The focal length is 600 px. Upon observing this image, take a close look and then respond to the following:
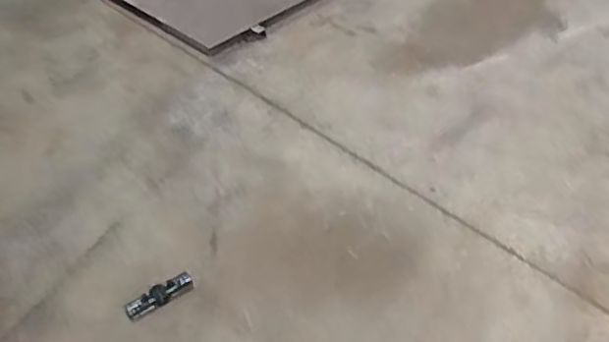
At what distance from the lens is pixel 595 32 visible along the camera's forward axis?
1.866 m

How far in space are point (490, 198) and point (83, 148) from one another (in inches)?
41.79

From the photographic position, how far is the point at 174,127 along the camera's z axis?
1618 mm

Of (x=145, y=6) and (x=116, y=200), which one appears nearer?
(x=116, y=200)

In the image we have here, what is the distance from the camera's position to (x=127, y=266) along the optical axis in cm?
124.4

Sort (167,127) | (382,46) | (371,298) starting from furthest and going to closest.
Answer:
1. (382,46)
2. (167,127)
3. (371,298)

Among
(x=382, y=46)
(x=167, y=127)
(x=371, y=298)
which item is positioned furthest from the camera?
(x=382, y=46)

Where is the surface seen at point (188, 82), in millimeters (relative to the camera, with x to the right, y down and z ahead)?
(-347, -265, 1795)

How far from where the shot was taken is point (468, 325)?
110.2 cm

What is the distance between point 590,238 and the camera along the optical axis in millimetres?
1215

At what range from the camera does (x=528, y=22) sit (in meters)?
2.058

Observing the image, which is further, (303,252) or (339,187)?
(339,187)

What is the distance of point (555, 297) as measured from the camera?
1.131 meters

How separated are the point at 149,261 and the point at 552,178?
90.0cm

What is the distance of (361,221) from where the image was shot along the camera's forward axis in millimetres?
1281

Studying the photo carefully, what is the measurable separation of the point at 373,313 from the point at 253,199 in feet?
1.342

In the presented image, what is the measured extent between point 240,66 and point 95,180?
0.549 m

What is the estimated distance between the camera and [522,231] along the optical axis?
1227 millimetres

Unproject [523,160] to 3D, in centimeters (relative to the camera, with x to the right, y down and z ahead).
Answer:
(51.3, -2.4, 141.3)

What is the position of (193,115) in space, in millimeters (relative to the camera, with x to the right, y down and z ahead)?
(-305, -152, 1645)

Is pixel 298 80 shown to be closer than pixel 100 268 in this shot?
No

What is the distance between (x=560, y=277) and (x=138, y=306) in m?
0.818

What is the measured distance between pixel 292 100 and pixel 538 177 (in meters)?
0.675
